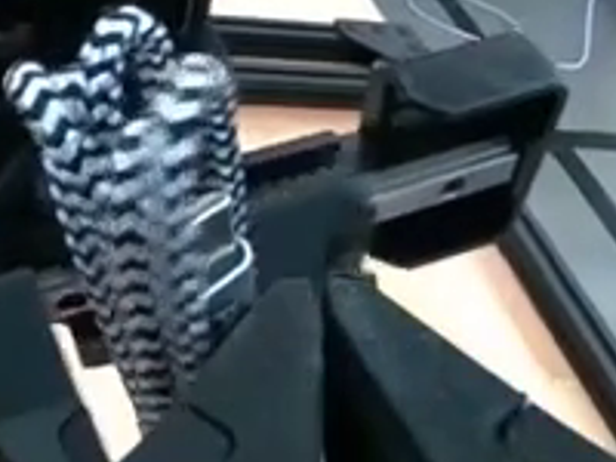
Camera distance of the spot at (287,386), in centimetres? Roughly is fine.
The depth is 8 cm.
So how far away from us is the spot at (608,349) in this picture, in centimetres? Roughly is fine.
Close to 53 cm.
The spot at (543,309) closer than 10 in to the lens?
No.
